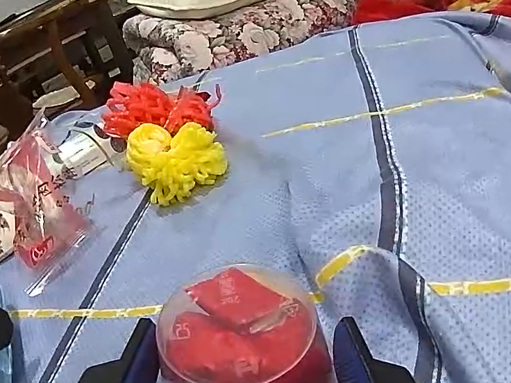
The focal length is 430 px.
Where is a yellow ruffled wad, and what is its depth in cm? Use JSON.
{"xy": [170, 164], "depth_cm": 22.5}
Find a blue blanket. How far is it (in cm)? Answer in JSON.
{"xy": [409, 154], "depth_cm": 19.9}
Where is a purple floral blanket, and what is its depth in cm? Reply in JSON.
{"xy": [166, 48], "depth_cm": 101.1}
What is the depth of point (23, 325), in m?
0.193
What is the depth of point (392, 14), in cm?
90.1
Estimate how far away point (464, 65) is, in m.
0.267
